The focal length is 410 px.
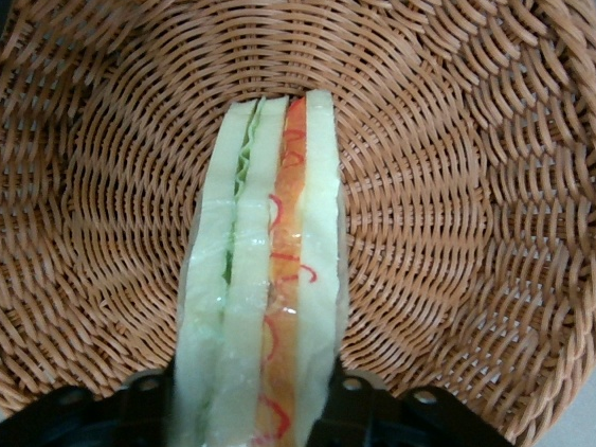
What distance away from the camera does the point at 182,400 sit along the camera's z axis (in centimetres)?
11.4

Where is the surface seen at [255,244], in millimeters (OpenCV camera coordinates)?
(-13, 6, 128)

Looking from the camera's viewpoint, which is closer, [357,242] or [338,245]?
[338,245]

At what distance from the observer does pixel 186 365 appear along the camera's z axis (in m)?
0.116

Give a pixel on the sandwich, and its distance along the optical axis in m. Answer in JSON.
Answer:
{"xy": [270, 264], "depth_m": 0.125}

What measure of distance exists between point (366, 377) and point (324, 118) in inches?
3.83

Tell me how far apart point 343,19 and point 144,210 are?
133mm

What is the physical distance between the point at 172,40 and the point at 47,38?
0.170 ft

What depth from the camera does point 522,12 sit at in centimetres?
15.0

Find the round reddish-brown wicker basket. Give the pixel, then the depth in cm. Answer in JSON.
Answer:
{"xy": [458, 170], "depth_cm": 19.7}

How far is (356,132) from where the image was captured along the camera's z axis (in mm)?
195

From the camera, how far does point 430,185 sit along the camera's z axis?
0.646ft

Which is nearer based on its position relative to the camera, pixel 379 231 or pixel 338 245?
pixel 338 245

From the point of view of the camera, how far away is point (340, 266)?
0.431ft

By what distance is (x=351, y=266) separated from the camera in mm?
206

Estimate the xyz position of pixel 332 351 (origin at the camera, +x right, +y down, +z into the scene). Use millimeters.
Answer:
(10, 37, 121)

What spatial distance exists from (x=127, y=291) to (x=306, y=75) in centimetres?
14.3

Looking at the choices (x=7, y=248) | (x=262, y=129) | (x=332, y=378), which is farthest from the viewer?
(x=7, y=248)

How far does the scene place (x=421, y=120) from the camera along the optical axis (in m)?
0.192
